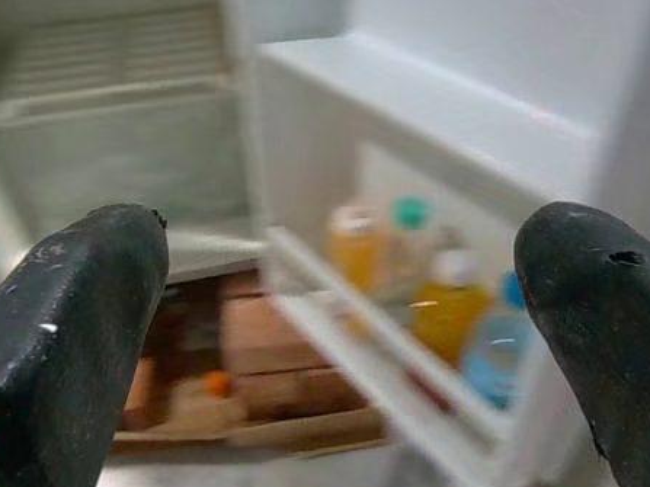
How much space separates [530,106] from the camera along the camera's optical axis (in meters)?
0.376

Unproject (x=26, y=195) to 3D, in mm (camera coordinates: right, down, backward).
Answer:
(-417, -67, -810)

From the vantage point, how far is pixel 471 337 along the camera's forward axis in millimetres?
478

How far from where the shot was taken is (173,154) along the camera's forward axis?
827mm

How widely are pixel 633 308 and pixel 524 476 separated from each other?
1.526 feet

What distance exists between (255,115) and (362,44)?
0.131m

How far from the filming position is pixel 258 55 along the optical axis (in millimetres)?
508

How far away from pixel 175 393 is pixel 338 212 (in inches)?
21.25

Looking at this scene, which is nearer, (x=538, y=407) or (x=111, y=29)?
(x=538, y=407)

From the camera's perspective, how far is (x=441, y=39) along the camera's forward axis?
0.416m

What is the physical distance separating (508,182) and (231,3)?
11.12 inches

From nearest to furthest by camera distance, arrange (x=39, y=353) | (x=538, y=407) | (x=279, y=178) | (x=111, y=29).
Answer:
(x=39, y=353) < (x=538, y=407) < (x=279, y=178) < (x=111, y=29)

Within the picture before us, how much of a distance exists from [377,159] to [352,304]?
14.2cm

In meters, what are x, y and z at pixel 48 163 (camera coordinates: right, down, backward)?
(-0.377, -0.109, -0.789)

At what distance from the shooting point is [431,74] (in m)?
0.424

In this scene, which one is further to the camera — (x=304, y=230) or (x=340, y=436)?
(x=340, y=436)

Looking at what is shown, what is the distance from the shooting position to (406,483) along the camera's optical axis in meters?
0.872

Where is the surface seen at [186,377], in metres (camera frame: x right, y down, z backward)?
(-0.228, 0.220, -0.981)

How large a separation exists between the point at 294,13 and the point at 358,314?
281 mm

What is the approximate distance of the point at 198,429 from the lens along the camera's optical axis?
90.5cm

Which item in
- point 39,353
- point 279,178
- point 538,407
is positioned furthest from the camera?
point 279,178

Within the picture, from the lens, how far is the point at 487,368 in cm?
46.3
